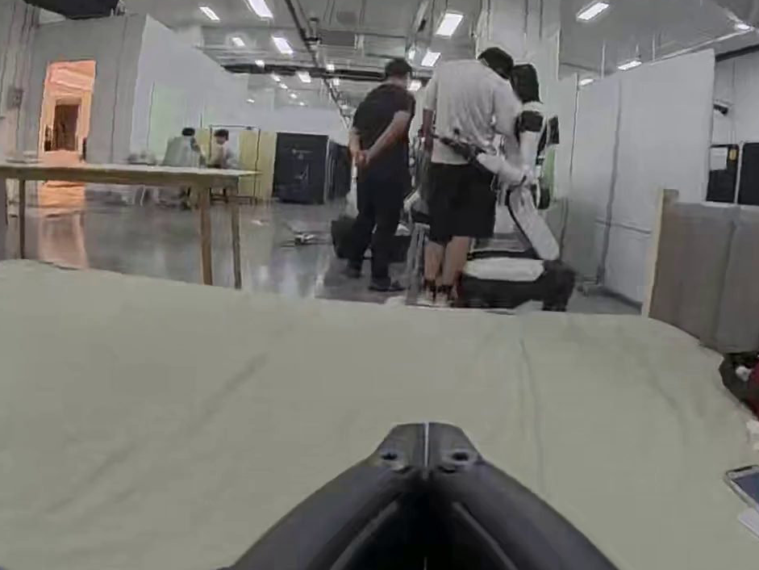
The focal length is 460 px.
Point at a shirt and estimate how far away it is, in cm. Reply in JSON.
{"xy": [474, 106], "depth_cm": 259.7}
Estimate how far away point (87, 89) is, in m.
5.976
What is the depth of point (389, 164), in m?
2.970
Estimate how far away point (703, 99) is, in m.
2.433
